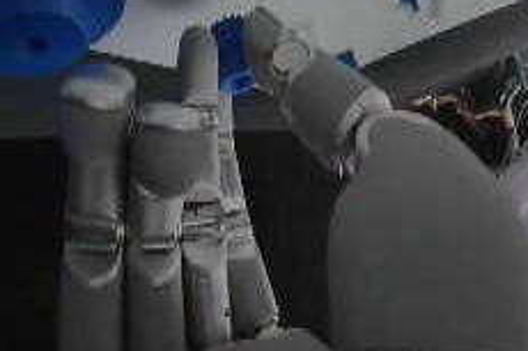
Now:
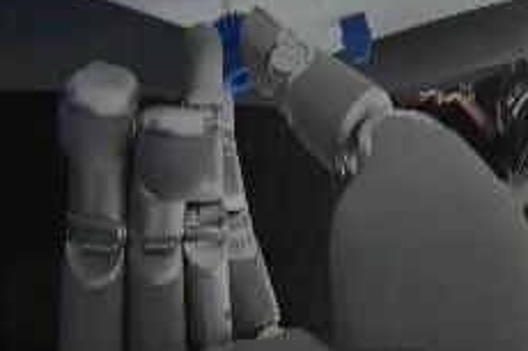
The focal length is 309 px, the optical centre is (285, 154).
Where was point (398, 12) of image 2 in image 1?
[378, 46]
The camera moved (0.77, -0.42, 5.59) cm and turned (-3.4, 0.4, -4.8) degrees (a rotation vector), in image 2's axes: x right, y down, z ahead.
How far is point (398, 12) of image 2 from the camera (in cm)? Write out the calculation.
Match in image 1: (378, 46)
Lens distortion: too large to triangulate
Estimated depth ≈ 21.5 cm
